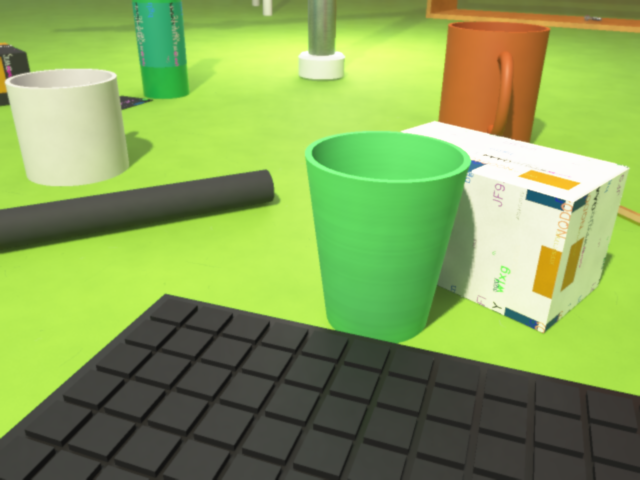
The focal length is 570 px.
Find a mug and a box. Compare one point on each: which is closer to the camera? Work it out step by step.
Mug: pixel (482, 77), depth ≈ 50.4 cm
Box: pixel (528, 226), depth ≈ 27.3 cm
Comparison: 27.3 < 50.4
Closer to the camera: box
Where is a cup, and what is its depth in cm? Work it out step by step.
Location: (383, 226)
Edges: (313, 218), (446, 247)
Size in pixels = √((446 - 313)² + (247 - 218)²) = 136 px
Real size ≈ 6.2 cm
Depth = focal length × real size / size in pixels = 570 × 6.2 / 136 = 26.0 cm
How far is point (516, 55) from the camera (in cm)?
49.2
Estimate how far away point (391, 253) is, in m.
0.246
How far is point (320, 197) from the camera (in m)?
0.250
